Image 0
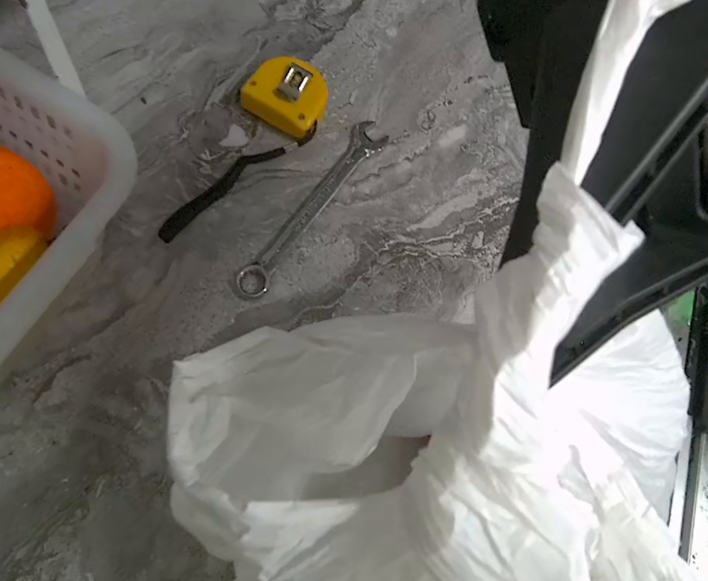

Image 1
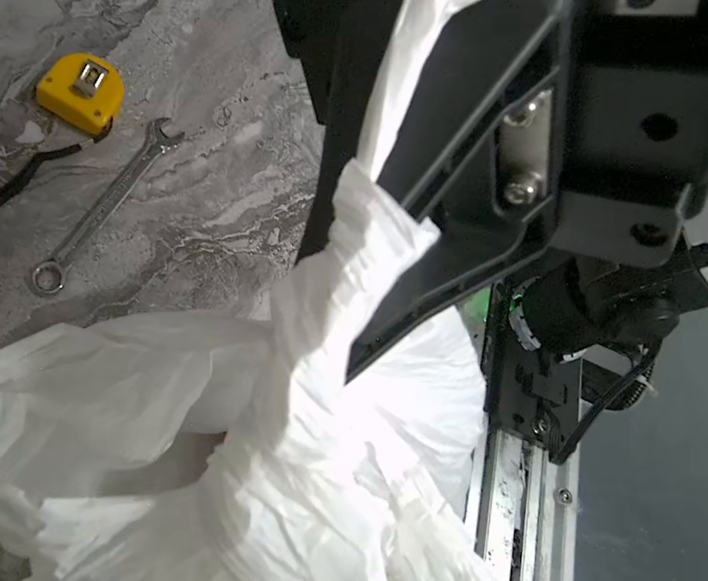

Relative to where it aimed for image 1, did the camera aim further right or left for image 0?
Left
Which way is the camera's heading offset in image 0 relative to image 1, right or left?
Left
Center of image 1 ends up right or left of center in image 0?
Right
